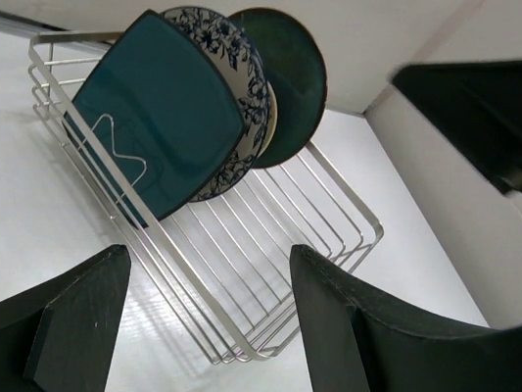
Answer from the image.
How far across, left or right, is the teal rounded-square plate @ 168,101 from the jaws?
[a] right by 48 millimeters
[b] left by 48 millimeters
[b]
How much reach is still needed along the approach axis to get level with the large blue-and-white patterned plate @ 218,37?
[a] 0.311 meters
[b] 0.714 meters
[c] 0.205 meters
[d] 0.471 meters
[a]
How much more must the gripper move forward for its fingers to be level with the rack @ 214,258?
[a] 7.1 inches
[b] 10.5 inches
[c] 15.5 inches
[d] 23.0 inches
[a]
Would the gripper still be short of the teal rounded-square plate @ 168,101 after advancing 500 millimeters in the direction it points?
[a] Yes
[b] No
[b]
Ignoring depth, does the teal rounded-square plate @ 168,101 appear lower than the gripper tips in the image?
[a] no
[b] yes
[a]
